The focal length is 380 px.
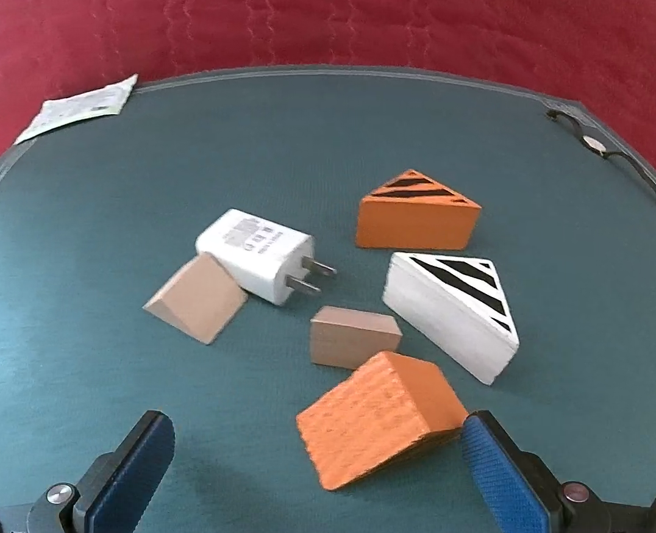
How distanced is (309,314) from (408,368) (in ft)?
0.184

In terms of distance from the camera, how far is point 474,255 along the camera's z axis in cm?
18.9

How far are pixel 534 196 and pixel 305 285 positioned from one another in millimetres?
190

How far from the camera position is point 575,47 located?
0.406 m

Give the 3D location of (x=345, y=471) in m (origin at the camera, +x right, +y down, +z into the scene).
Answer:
(0.006, 0.063, 0.105)

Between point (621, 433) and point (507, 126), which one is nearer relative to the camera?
point (621, 433)

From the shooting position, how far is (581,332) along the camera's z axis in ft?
0.510

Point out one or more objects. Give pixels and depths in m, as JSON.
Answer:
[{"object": "orange striped wedge", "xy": [416, 214], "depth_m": 0.173}, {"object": "paper packet", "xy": [82, 107], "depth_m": 0.346}, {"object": "teal mat", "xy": [75, 367], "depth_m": 0.132}, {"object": "tan wedge", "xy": [197, 306], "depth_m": 0.146}, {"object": "white striped wedge", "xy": [458, 313], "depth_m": 0.132}, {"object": "small tan block", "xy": [352, 335], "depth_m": 0.127}]

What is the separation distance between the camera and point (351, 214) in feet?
0.684

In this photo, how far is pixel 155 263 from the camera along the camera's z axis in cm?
17.8

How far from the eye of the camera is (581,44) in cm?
40.1

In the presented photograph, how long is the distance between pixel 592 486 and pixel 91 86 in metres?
0.612

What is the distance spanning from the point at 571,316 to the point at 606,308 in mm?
32

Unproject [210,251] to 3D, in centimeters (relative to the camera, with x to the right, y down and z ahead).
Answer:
(-5.1, -0.7, 15.7)

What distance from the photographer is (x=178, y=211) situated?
0.209 metres

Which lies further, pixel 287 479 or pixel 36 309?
pixel 36 309

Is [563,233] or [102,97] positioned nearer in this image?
[563,233]

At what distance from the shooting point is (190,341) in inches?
5.76
